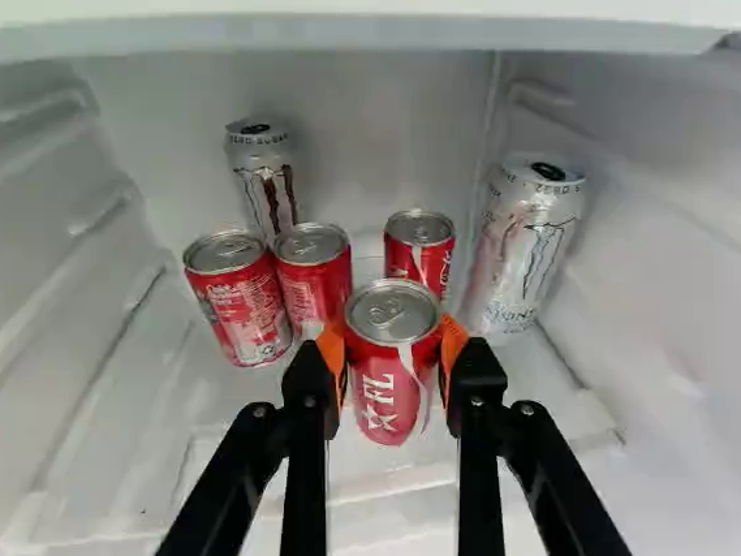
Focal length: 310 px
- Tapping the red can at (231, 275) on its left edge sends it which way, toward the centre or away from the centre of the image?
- toward the centre
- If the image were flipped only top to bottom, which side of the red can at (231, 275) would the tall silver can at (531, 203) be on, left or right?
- right
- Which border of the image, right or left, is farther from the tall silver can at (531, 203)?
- left
